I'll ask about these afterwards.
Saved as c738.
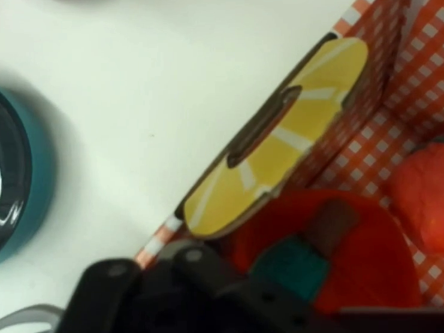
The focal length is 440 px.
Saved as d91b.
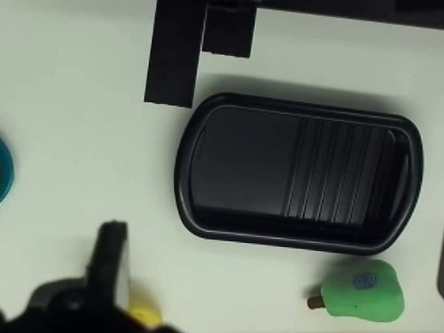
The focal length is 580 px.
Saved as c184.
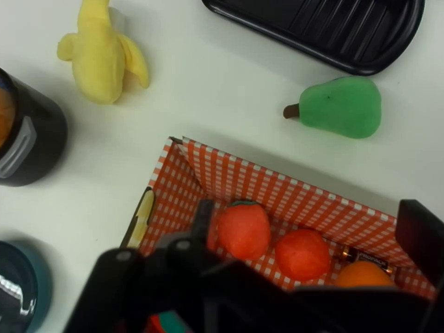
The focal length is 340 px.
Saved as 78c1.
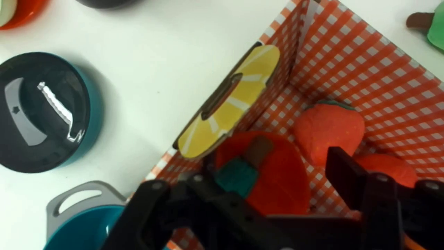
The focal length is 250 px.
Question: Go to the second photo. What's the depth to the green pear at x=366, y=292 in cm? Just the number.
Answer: 62.3

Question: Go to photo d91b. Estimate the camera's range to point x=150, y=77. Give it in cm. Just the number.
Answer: 59.4

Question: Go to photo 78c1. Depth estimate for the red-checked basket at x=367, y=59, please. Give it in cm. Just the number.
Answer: 16.3

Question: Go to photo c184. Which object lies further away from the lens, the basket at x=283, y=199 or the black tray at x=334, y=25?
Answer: black tray

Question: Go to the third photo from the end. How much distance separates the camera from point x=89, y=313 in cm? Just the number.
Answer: 10.9

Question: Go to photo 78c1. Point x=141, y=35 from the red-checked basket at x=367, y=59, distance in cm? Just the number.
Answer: 21.1

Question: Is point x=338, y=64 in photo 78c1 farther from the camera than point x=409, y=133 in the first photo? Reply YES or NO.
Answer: NO

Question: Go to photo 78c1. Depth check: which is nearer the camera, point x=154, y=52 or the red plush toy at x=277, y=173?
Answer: red plush toy at x=277, y=173

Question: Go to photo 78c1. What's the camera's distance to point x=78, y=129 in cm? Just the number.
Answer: 23.4

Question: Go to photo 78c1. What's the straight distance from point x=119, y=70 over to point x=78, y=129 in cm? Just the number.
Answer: 7.3

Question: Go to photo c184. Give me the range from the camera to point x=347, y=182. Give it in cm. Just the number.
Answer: 36.7

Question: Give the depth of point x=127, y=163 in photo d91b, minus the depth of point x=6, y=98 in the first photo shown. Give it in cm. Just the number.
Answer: 36.6

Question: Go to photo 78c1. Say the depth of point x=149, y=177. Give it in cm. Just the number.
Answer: 15.5

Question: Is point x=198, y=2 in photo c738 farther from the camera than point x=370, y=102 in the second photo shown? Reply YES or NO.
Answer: NO

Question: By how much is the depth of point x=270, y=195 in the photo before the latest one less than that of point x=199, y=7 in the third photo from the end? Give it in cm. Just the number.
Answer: 28.5

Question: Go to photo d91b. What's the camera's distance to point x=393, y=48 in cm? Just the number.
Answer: 62.1

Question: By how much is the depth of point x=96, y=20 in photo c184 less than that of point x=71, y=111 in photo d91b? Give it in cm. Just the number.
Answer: 22.0

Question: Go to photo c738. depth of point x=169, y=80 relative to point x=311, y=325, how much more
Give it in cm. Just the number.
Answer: 17.8

